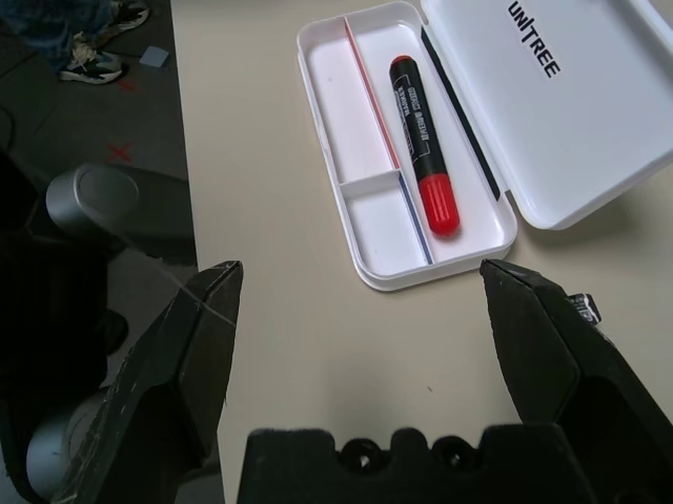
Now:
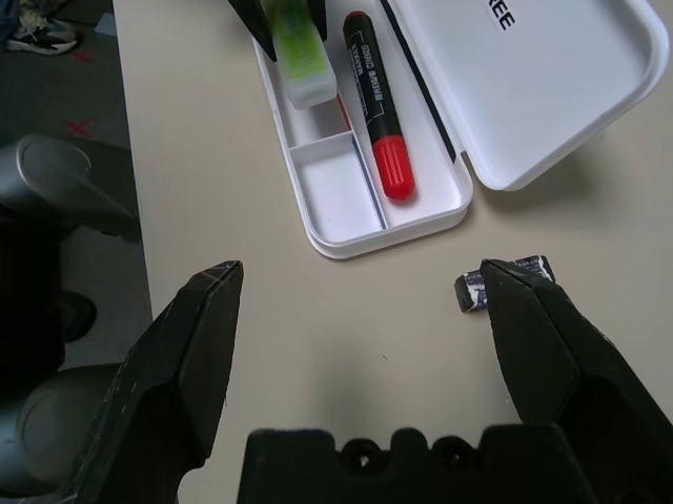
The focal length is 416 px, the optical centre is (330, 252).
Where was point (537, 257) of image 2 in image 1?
[582, 296]
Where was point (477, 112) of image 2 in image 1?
[522, 154]
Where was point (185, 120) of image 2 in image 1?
[239, 154]
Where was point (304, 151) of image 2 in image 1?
[353, 187]
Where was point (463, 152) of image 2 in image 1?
[507, 191]
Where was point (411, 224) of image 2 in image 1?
[456, 259]
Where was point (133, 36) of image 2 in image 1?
[192, 76]
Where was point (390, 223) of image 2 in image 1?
[436, 258]
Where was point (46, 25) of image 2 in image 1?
[96, 57]
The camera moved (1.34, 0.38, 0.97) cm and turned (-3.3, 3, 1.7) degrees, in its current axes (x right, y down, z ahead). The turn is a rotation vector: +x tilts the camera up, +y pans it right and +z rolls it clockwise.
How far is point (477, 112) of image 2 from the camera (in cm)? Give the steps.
Match in image 1: (522, 154)
Lens distortion: small
With the camera's turn undone = (522, 154) rotated by (3.3, -3, -1.7) degrees = (496, 125)
Disparity in x = 496 - 477 = 19 px
Pixels from centre = 496 - 330 = 166 px
Depth = (focal length * move right - pixels from centre * move ahead) / disparity = (416 * 1.34 - 166 * 0.97) / 19 = (557.44 - 161.02) / 19 = 396.42 / 19 = 20.9 cm
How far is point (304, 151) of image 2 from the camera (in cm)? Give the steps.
Match in image 1: (353, 187)
Lens distortion: small
With the camera's turn undone = (353, 187) rotated by (3.3, -3, -1.7) degrees = (329, 162)
Disparity in x = 329 - 304 = 25 px
Pixels from centre = 329 - 330 = -1 px
Depth = (focal length * move right - pixels from centre * move ahead) / disparity = (416 * 1.34 - (-1) * 0.97) / 25 = (557.44 - (-0.97)) / 25 = 558.41 / 25 = 22.3 cm
